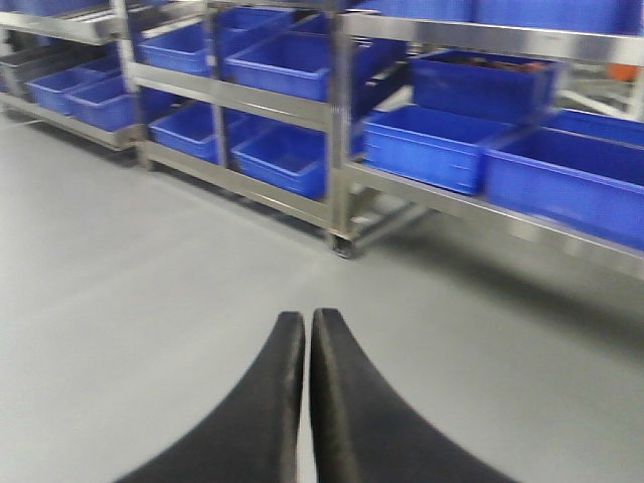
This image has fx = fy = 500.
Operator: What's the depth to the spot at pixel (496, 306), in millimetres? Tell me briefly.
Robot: The z-distance from the camera to the spot at pixel (496, 306) is 1670 mm.
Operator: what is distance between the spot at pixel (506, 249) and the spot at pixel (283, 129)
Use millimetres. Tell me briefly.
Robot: The spot at pixel (506, 249) and the spot at pixel (283, 129) are 1103 mm apart.
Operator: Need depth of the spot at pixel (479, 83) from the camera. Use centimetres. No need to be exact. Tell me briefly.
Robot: From the lens, the spot at pixel (479, 83) is about 173 cm away.
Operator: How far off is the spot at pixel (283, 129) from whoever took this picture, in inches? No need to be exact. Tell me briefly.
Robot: In camera coordinates, the spot at pixel (283, 129) has a depth of 91 in.
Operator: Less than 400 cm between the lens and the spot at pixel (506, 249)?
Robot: yes
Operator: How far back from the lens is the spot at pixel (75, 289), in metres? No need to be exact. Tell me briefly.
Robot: The estimated depth of the spot at pixel (75, 289) from the camera is 1.76 m.
